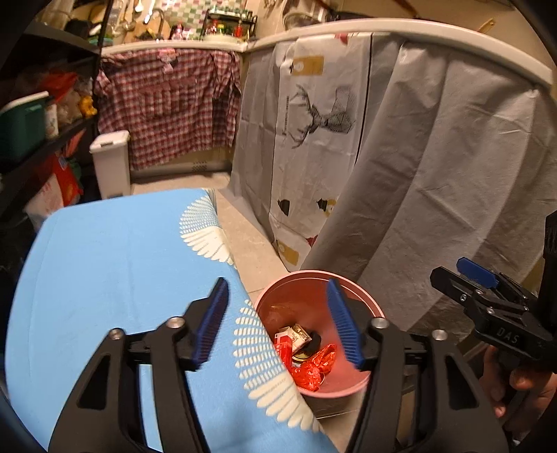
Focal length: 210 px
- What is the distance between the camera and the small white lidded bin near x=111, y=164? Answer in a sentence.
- From the lens, the small white lidded bin near x=111, y=164 is about 0.736 m away.
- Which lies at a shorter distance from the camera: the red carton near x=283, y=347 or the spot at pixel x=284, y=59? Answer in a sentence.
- Out of the red carton near x=283, y=347 and the spot at pixel x=284, y=59, closest to the camera is the red carton near x=283, y=347.
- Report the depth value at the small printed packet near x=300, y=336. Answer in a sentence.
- From where the picture was taken, the small printed packet near x=300, y=336 is about 0.450 m away.
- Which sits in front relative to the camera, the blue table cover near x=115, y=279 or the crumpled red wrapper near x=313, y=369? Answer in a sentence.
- Between the blue table cover near x=115, y=279 and the crumpled red wrapper near x=313, y=369, the lens is nearest to the blue table cover.
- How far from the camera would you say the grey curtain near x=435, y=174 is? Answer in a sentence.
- The z-distance from the camera to the grey curtain near x=435, y=174 is 0.295 m.
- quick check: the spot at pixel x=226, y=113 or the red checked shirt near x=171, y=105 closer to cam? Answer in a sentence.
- In the comparison between the spot at pixel x=226, y=113 and the red checked shirt near x=171, y=105, the closer to the camera is the red checked shirt near x=171, y=105.
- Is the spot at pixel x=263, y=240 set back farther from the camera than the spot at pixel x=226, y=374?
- Yes.
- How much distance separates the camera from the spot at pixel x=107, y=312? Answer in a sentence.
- The camera is separated from the spot at pixel x=107, y=312 by 0.213 m.
